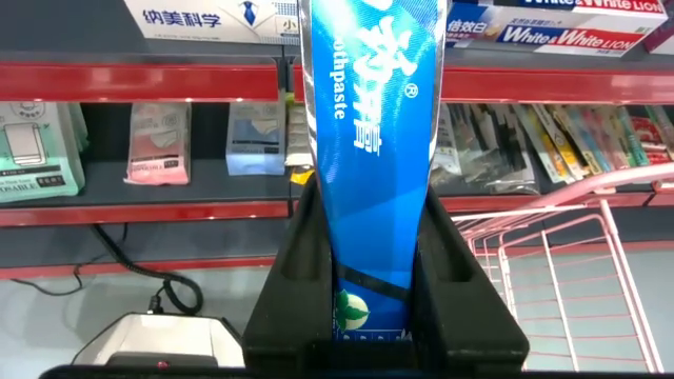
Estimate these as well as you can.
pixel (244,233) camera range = 1067 millimeters
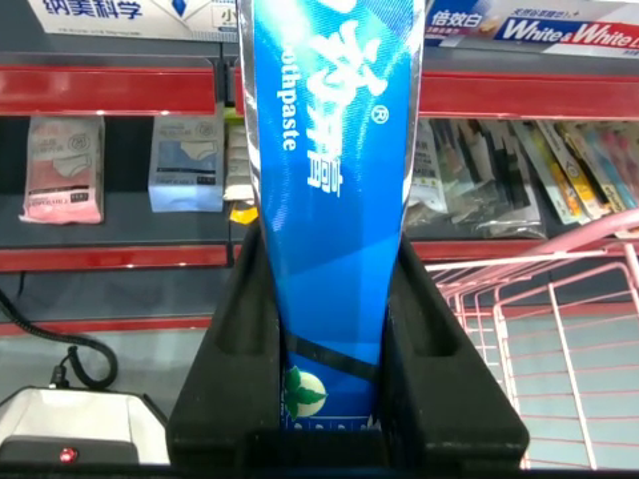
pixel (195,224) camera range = 713 millimeters
